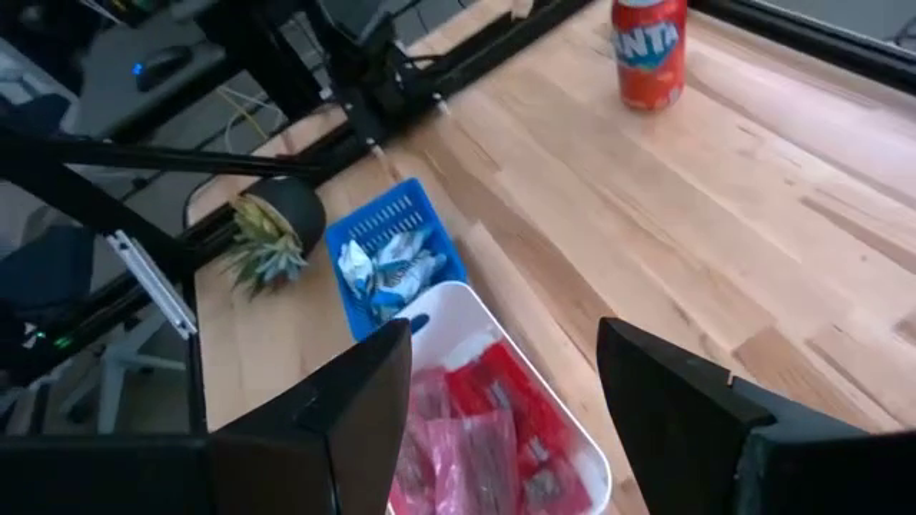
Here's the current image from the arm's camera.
Operator: Relative to my fingertips, how far to the side is the blue tray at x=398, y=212?
Robot: My estimate is 8.5 cm left.
Operator: Distance from the jaw tips to the blue tray along the approach axis?
Robot: 39.3 cm along the approach axis.
